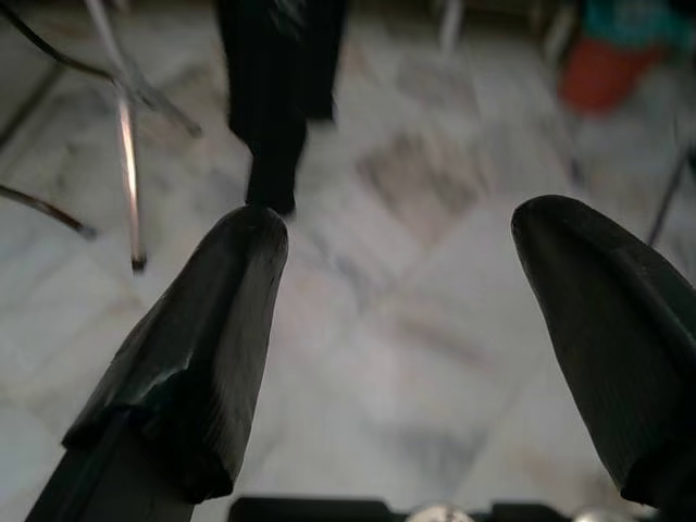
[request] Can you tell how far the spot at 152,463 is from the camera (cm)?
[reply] About 6.3 cm from the camera.
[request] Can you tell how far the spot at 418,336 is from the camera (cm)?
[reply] About 86.2 cm from the camera.
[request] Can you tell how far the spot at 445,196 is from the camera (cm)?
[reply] About 109.2 cm from the camera.
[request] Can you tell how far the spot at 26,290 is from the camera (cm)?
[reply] About 84.6 cm from the camera.
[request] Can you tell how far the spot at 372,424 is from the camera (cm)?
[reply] About 76.7 cm from the camera.
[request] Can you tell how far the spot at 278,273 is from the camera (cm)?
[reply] About 9.4 cm from the camera.
